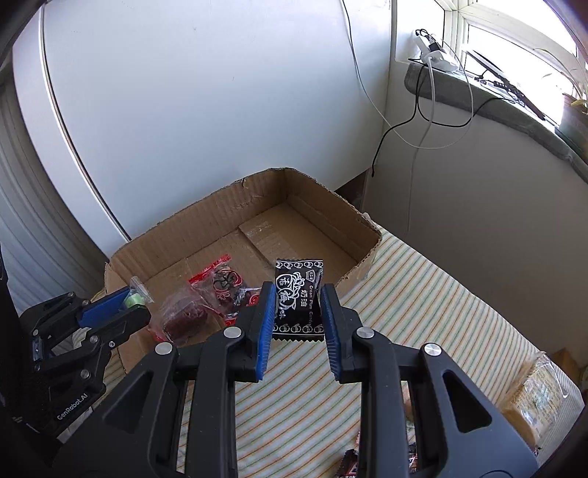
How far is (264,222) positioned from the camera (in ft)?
0.964

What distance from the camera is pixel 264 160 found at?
1.137ft

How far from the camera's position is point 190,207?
24.0 centimetres

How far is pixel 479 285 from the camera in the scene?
47.1 cm

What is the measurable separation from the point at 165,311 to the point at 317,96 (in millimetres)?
380

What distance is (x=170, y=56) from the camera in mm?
159

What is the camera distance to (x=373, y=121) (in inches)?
19.06

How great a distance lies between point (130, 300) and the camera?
13.3 cm

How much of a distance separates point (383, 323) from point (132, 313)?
0.219 metres

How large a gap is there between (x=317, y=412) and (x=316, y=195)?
0.231m

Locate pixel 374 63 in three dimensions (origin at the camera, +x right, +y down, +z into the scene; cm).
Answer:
(17.2, -36.5, 36.8)

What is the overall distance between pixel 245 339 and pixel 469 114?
0.538 m

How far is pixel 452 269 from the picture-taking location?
53.1cm

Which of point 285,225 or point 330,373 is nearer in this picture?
point 330,373

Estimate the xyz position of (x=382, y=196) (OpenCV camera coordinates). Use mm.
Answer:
(253, -102, 621)

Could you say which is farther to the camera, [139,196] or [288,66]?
[288,66]

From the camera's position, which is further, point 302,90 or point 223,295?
point 302,90

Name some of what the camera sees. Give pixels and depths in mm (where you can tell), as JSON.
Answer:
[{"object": "red-printed wrapped snack", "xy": [224, 283], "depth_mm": 206}, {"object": "open cardboard box", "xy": [323, 205], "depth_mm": 260}, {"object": "bagged cake", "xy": [532, 396]}, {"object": "black cream plum candy packet", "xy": [298, 290], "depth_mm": 118}]
